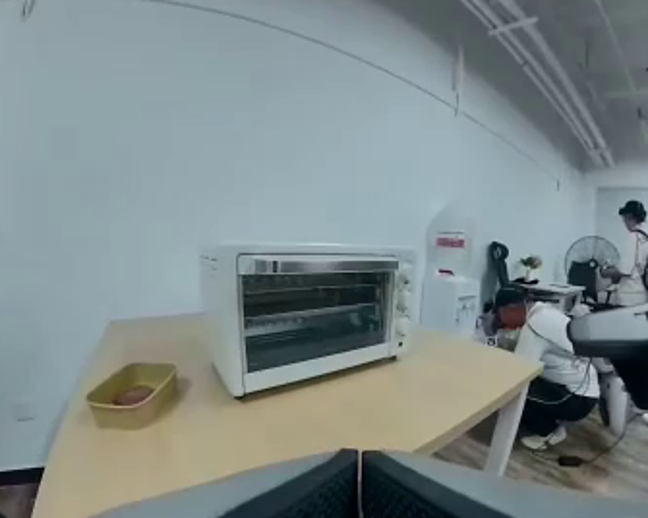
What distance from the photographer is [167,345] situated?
76.5cm

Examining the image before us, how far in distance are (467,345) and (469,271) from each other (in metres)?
1.253

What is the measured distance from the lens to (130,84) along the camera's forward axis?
1062 millimetres

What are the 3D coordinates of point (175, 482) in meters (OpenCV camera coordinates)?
(-0.188, 0.257, 0.272)

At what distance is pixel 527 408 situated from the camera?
1148mm

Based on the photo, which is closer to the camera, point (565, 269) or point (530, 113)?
point (530, 113)

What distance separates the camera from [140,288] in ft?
3.704

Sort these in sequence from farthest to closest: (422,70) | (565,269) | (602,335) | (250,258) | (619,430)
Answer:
(565,269), (422,70), (619,430), (250,258), (602,335)

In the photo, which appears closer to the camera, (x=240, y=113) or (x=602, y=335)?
(x=602, y=335)

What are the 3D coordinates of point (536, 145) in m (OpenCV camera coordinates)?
(2.364, -1.393, 2.809)

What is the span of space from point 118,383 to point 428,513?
1.982 ft

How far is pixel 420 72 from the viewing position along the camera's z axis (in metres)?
1.876

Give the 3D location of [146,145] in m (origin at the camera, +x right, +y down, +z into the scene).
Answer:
(-0.727, -0.479, 1.117)

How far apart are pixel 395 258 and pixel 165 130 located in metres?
1.119

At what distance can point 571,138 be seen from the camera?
138.04 inches

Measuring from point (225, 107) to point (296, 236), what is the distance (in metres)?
0.689

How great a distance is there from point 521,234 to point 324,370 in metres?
3.003

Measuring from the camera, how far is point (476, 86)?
2.217 metres

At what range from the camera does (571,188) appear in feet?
11.501

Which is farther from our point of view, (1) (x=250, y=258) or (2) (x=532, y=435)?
(2) (x=532, y=435)

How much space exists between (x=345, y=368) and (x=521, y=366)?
45.6 centimetres

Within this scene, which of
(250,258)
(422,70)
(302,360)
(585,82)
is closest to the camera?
(250,258)

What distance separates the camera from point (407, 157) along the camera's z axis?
5.997 ft
